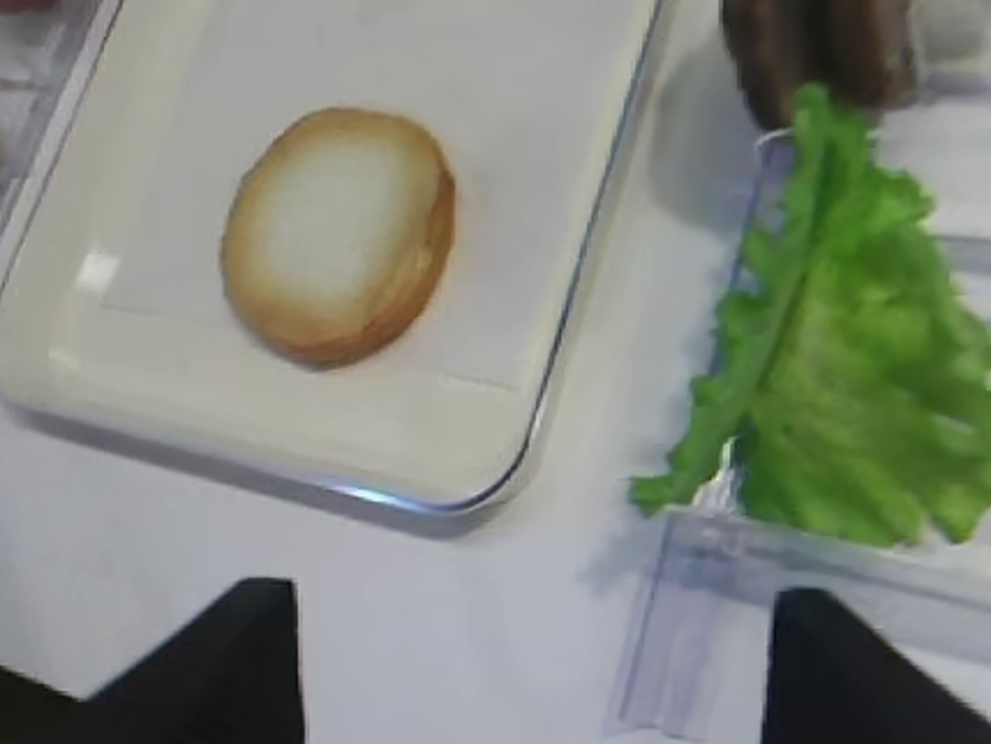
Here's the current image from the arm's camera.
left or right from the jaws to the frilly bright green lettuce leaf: right
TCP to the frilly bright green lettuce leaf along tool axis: 14 cm
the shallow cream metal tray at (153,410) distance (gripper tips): 35 cm
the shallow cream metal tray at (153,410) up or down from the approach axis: down
